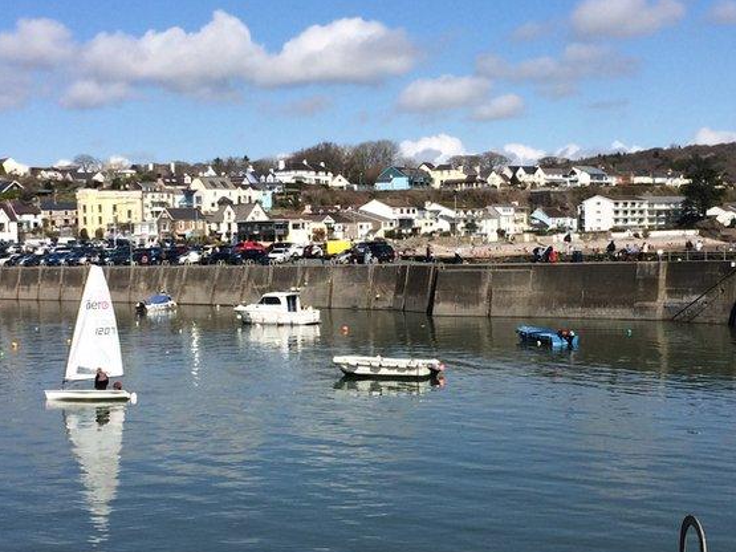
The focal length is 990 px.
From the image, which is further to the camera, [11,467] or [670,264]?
[670,264]

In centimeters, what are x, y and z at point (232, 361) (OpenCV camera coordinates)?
(-691, 437, 5025)

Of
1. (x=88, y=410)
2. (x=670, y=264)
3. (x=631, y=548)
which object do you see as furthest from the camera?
(x=670, y=264)

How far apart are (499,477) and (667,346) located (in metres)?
27.4

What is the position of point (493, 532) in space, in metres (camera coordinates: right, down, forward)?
(2.80, 5.71, 22.00)

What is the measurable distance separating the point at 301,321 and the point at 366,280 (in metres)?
11.4

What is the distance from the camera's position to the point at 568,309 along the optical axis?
211ft

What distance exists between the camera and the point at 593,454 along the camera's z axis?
2917cm

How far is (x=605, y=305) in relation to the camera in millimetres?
62712

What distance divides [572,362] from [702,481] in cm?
2120

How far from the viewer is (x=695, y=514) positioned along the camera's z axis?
23.3 m

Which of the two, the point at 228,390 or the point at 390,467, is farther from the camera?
the point at 228,390

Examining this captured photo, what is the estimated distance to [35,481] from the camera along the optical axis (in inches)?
1079

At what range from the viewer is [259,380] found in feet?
145

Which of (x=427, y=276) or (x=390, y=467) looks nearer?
(x=390, y=467)

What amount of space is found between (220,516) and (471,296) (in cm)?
4598

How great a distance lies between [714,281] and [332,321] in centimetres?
2528

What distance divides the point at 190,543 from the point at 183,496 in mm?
3893

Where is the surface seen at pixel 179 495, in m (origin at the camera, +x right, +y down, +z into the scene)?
(-4.88, 5.69, 25.44)

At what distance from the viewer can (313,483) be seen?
86.4 ft

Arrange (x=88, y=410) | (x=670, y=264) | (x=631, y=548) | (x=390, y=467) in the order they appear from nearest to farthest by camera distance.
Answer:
1. (x=631, y=548)
2. (x=390, y=467)
3. (x=88, y=410)
4. (x=670, y=264)

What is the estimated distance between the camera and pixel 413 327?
64.3m

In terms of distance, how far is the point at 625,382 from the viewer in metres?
41.7
